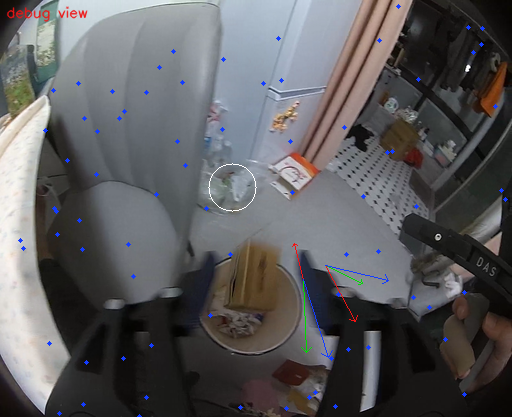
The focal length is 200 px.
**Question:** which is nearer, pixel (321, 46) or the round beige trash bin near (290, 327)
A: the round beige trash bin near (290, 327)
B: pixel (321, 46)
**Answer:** A

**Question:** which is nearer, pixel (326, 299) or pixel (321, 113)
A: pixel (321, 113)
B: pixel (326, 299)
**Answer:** B

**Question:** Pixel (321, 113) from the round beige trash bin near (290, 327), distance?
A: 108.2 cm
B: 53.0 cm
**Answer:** A

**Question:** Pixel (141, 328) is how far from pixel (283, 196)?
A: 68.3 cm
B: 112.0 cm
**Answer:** B

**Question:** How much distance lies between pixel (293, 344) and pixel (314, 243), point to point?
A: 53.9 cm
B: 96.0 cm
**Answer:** A

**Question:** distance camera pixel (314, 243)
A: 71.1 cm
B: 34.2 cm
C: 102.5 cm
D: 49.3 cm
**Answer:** C

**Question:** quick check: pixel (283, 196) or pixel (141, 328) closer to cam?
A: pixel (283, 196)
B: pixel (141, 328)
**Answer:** B

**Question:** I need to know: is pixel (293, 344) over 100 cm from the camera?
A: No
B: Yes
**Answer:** A

